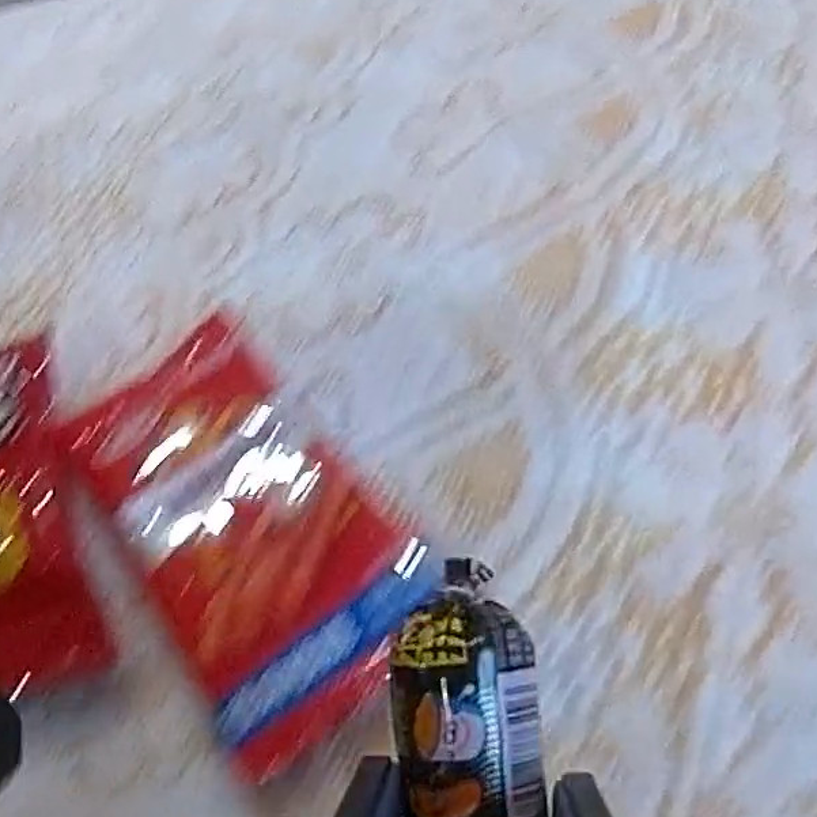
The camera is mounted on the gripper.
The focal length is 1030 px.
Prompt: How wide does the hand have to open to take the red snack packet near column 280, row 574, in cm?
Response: about 5.6 cm

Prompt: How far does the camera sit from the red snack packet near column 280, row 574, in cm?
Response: about 22.8 cm

